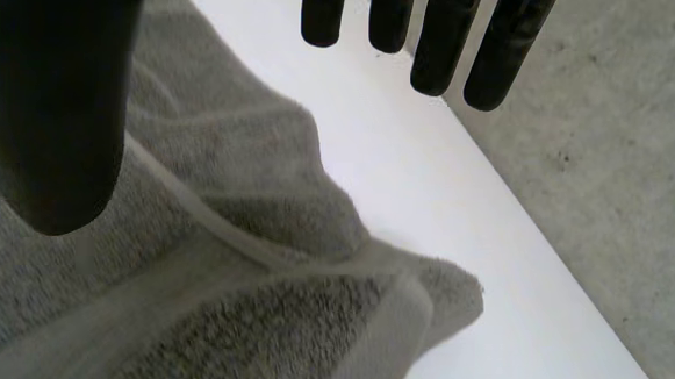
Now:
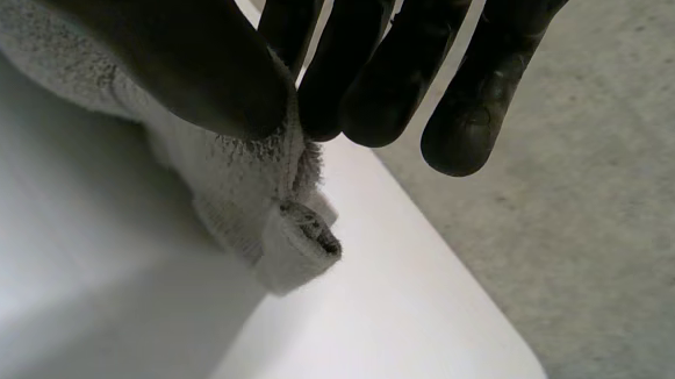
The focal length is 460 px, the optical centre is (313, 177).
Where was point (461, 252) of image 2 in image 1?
[645, 359]
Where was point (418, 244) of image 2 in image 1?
[585, 344]
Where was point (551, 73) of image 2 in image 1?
out of view
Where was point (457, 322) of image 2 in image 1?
out of view
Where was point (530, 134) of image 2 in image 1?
out of view
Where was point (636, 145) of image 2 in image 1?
out of view
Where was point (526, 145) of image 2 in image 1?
out of view
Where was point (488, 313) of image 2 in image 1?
out of view
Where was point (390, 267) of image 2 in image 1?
out of view
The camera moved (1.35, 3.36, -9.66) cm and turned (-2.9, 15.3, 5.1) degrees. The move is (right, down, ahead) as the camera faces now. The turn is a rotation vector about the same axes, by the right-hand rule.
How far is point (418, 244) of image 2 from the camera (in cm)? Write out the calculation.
In image 1: (585, 344)
Lens distortion: small
With the camera's turn undone = (585, 344) rotated by (2.9, -15.3, -5.1) degrees = (447, 285)
Disparity in y = 285 - 244 = 41 px
Pixels from centre = 285 - 177 = 108 px
Depth = (focal length · move down - pixels from centre · move ahead) / disparity = (460 · 3.36 - 108 · (-9.66)) / 41 = (1545.6 - (-1043.28)) / 41 = 2588.88 / 41 = 63.1 cm
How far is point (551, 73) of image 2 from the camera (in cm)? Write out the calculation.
In image 1: out of view, so can't triangulate
Depth ≈ 60.7 cm
